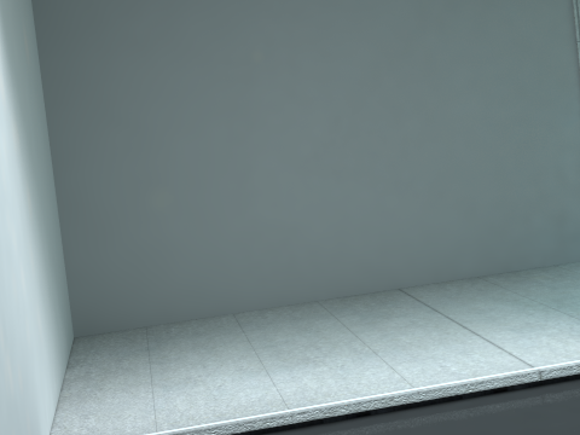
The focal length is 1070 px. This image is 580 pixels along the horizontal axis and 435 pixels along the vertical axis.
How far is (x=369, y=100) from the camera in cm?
563

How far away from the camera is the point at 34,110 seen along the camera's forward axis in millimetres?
4739

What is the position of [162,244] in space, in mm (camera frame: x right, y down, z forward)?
(-648, 136, 5535)

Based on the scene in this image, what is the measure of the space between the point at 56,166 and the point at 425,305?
196 cm

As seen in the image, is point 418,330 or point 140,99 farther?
point 140,99

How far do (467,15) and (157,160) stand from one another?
1818 mm

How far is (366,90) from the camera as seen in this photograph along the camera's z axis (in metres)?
5.63

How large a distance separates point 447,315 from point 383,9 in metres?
1.73

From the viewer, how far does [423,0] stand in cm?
564

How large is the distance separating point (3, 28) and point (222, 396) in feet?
5.04

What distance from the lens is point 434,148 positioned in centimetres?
571

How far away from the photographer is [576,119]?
229 inches

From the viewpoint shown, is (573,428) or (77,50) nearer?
(573,428)

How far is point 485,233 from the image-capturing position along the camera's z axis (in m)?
5.79

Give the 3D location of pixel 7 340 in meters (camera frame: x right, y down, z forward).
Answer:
(-0.76, 0.33, 2.98)

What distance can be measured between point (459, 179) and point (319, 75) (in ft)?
3.11

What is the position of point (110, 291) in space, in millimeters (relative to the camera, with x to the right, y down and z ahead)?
(-904, 372, 5516)

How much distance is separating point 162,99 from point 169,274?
896mm

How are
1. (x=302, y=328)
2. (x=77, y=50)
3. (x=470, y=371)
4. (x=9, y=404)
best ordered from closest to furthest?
1. (x=9, y=404)
2. (x=470, y=371)
3. (x=302, y=328)
4. (x=77, y=50)

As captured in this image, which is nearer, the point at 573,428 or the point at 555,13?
the point at 573,428

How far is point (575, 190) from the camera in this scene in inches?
230

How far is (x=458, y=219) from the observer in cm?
576

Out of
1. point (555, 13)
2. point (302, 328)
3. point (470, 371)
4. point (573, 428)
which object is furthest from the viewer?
point (555, 13)
